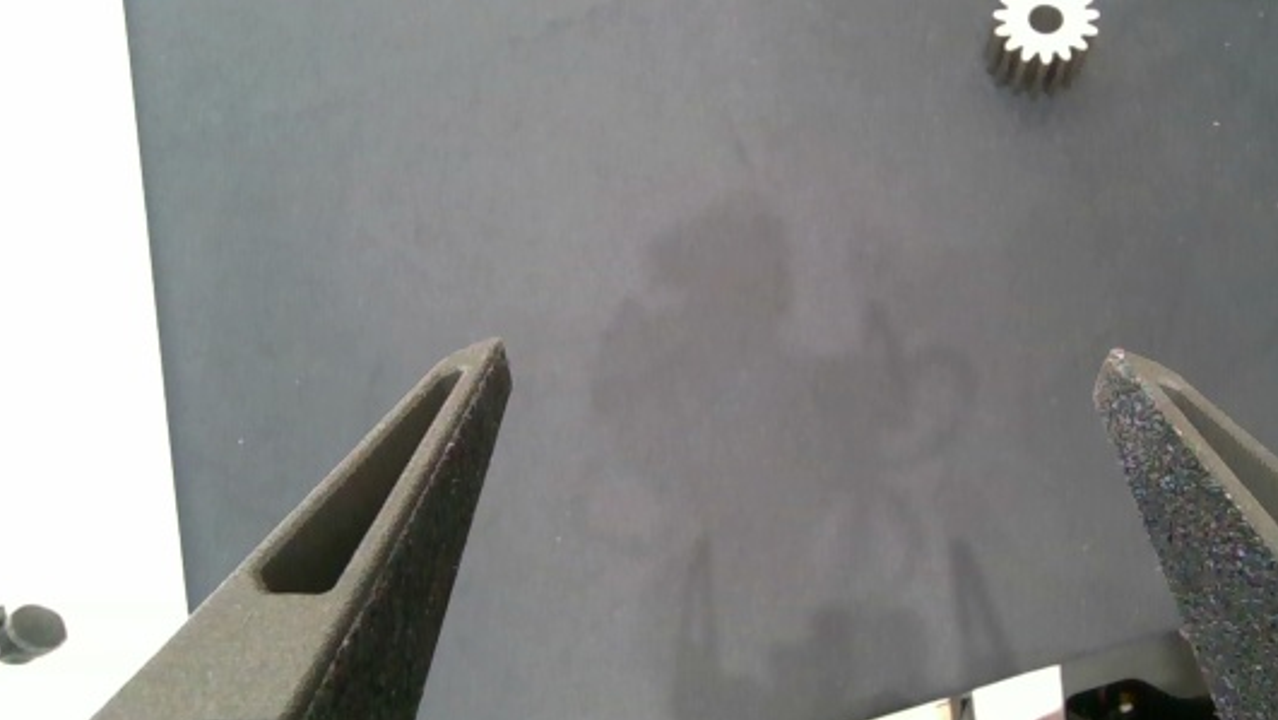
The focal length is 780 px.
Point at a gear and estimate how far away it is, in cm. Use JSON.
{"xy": [1040, 22], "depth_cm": 33.7}
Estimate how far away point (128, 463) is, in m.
0.357
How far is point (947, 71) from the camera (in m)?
0.356
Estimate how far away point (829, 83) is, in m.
0.361
